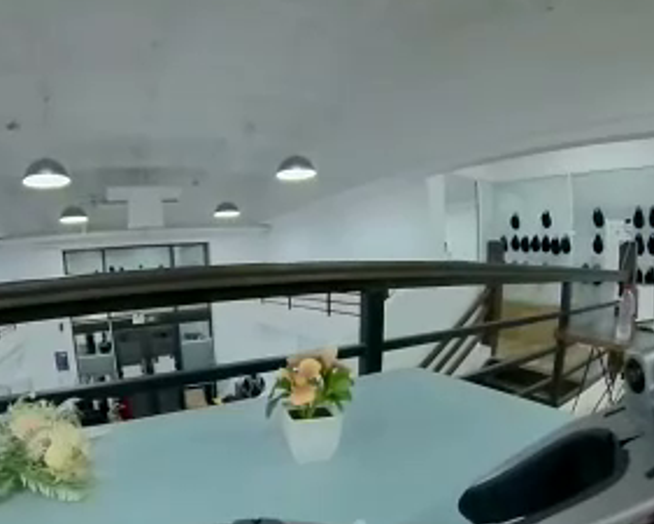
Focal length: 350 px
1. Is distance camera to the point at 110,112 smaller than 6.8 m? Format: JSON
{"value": true}
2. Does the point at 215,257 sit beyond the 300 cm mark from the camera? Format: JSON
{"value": true}
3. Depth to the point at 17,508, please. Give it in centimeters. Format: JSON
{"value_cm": 22}
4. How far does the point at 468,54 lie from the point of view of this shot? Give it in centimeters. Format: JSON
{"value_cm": 340}
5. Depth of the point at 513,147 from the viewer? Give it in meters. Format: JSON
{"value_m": 3.70}
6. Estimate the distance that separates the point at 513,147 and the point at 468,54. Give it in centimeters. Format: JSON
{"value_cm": 103}
